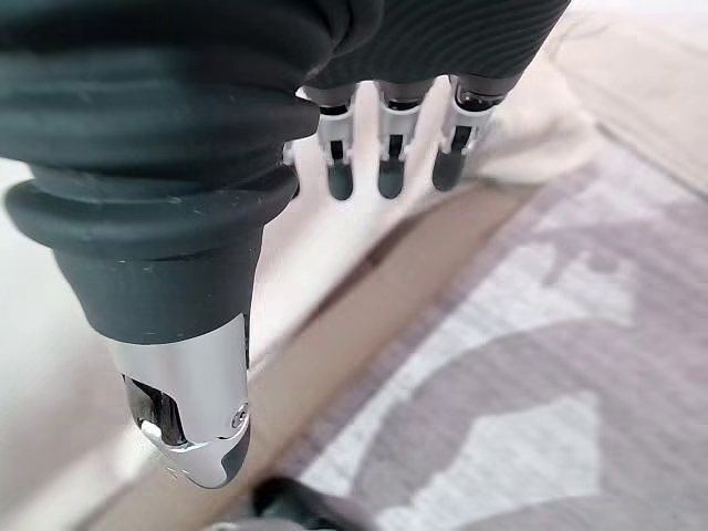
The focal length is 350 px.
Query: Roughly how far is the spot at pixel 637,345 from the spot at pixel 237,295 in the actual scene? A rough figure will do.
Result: ~83 centimeters
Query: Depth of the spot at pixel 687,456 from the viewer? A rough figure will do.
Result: ~57 centimeters
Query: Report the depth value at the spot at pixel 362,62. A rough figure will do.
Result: ~10 centimeters
